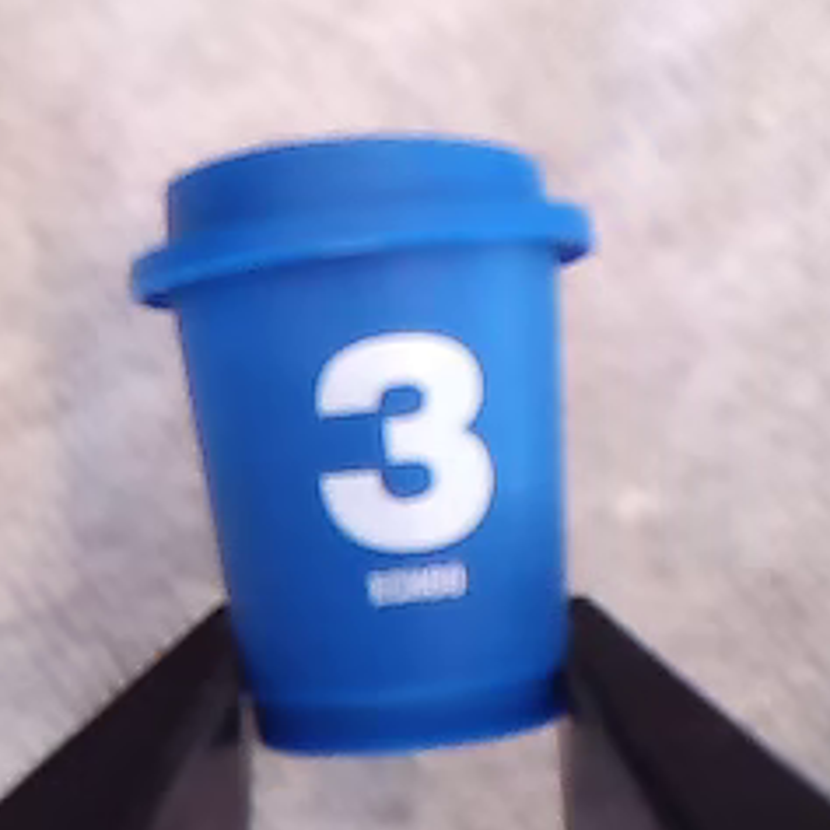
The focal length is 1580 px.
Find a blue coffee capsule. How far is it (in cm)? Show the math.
Pixel: (379, 443)
Endpoints: (360, 138), (360, 754)
Span in pixels = 754 - 138 = 616 px
Real span ≈ 4.3 cm
Distance = focal length · real span / span in pixels = 1580 · 4.3 / 616 = 11.0 cm
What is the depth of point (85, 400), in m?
0.163
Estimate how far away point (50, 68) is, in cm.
16.6
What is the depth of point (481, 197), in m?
0.111
